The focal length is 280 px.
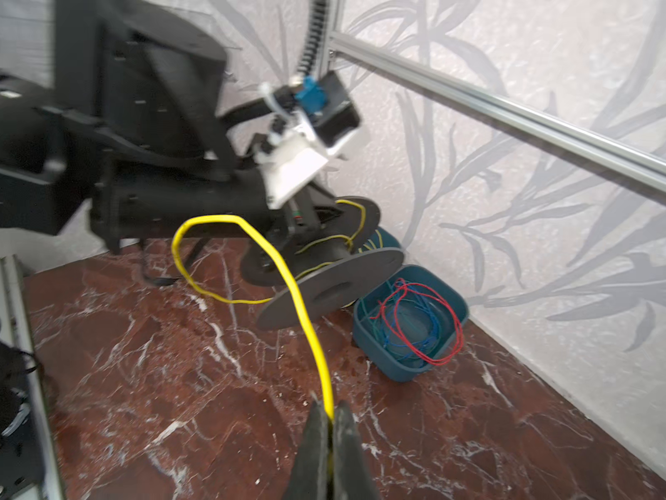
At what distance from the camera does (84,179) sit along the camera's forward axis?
165 millimetres

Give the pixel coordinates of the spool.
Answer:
(332, 288)

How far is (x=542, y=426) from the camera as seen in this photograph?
514mm

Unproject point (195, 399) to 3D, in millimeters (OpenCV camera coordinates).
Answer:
(-211, 215, 425)

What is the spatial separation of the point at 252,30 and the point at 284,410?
70.6 cm

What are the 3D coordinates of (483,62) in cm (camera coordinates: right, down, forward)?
(27.6, -32.3, 52.8)

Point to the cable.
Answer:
(287, 277)

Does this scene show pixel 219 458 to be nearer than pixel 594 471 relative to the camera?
Yes

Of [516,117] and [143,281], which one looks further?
[143,281]

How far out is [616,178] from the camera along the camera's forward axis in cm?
45.5

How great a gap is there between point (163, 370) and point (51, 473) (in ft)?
0.504

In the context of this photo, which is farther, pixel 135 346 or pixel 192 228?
pixel 135 346

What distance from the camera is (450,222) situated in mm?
673

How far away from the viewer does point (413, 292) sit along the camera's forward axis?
25.89 inches

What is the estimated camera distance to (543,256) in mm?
558

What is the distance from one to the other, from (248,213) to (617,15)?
22.44 inches

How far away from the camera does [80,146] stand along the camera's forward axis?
0.152 m

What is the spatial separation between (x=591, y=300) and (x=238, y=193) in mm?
641

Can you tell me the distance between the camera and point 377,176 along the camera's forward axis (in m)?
0.778
